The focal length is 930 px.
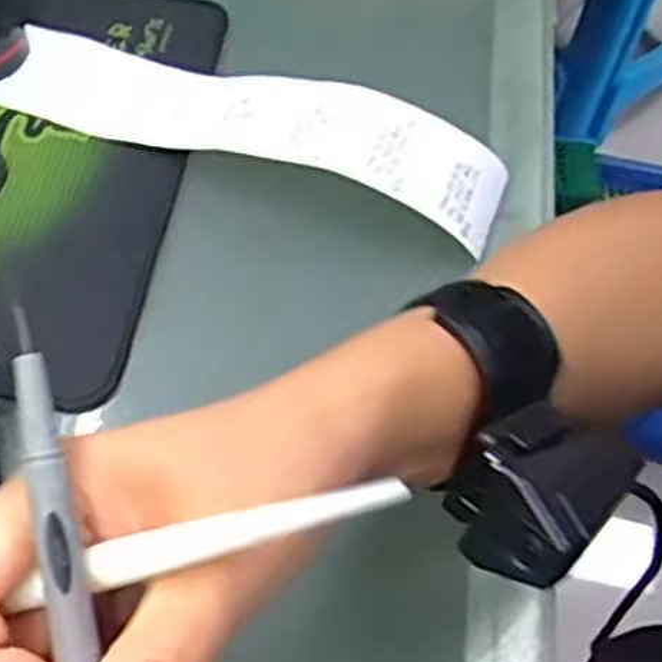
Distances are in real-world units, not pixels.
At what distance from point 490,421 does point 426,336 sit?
0.111 feet

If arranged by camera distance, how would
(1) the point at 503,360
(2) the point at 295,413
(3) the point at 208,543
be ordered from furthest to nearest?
1. (1) the point at 503,360
2. (2) the point at 295,413
3. (3) the point at 208,543

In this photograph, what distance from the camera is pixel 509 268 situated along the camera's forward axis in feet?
1.129

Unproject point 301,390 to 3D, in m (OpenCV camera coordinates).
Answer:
(-0.008, 0.016, 0.253)

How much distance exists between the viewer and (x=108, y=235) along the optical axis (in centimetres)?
40.6

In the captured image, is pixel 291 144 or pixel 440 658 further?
pixel 291 144

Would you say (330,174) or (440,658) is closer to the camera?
(440,658)

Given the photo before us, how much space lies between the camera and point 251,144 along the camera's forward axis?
41.3 cm

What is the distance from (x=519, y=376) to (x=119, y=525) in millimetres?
138

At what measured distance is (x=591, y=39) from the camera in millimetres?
1400

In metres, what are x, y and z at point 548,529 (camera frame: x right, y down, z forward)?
(0.060, 0.056, 0.270)

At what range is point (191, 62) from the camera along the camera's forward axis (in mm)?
466

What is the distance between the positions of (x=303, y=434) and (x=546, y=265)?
0.447 feet

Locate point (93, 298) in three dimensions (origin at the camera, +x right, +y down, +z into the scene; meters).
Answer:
(-0.101, -0.014, 0.389)

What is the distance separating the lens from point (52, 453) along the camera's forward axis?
0.656 feet

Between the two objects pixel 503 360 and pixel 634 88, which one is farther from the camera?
pixel 634 88

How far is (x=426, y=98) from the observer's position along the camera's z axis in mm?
538

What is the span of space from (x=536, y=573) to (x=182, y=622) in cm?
11.5

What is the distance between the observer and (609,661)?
0.620 m

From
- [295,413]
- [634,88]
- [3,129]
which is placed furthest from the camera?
[634,88]

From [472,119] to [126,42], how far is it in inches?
7.32

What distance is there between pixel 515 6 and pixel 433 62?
0.052 metres

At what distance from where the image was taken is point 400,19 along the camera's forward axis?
1.910 ft
